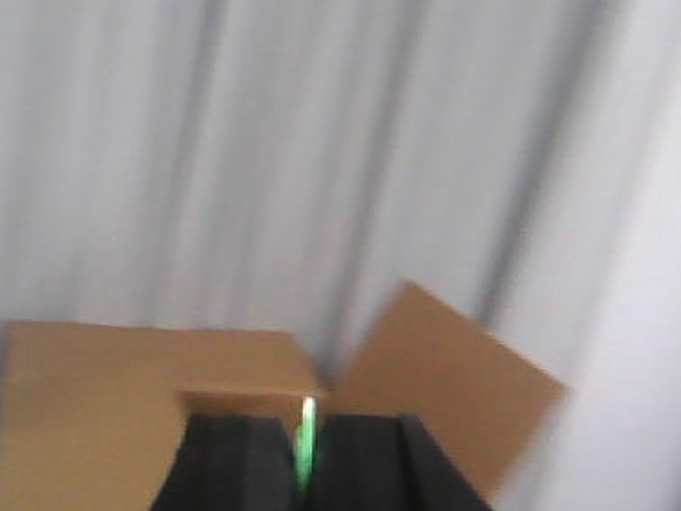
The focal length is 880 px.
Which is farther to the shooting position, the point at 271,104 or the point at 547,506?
the point at 547,506

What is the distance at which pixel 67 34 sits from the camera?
45.89 inches

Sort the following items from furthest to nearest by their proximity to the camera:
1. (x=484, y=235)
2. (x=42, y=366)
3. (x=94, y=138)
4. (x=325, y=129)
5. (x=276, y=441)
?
(x=484, y=235)
(x=325, y=129)
(x=94, y=138)
(x=42, y=366)
(x=276, y=441)

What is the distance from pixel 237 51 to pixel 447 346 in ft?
1.854

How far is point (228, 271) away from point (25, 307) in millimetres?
296

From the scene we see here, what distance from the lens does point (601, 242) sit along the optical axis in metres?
1.672

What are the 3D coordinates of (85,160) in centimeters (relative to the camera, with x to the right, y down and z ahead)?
(-35.3, -13.1, 121.0)

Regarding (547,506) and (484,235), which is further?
(547,506)

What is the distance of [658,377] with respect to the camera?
1.748m

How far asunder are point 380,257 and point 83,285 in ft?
1.570

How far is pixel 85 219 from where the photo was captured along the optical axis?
123.1cm

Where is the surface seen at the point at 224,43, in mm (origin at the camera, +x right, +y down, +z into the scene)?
(-161, -294, 1224)

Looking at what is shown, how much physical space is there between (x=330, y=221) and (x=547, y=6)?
55.9 cm

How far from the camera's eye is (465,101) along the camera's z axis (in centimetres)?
150.2

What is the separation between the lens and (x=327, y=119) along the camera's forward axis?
1333 millimetres

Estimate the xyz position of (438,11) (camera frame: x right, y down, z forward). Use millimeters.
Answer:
(150, -377, 1374)

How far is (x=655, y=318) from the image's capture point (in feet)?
5.638

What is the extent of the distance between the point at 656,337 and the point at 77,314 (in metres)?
1.087

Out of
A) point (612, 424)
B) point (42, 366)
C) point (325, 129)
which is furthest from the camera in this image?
point (612, 424)

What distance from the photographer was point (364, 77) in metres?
1.350

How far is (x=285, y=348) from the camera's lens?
1327 millimetres

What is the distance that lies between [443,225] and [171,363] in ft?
2.003
